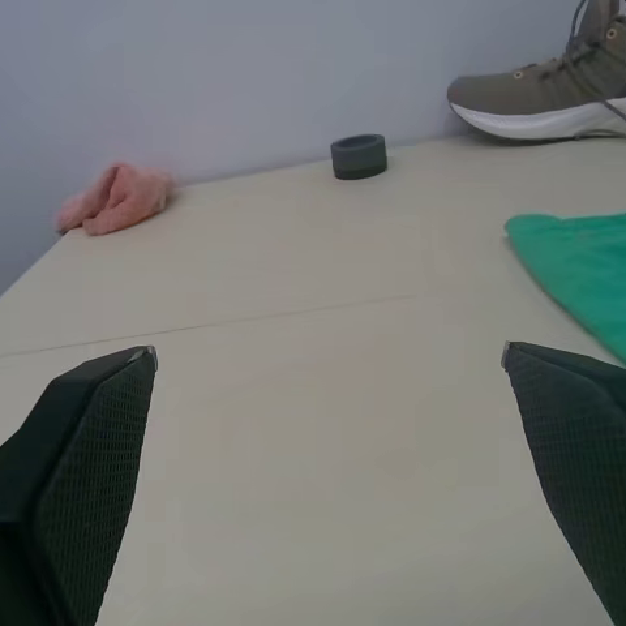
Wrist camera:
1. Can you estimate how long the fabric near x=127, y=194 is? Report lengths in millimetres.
My estimate is 152 millimetres.
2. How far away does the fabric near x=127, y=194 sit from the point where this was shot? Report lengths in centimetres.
I'd estimate 59.1 centimetres.
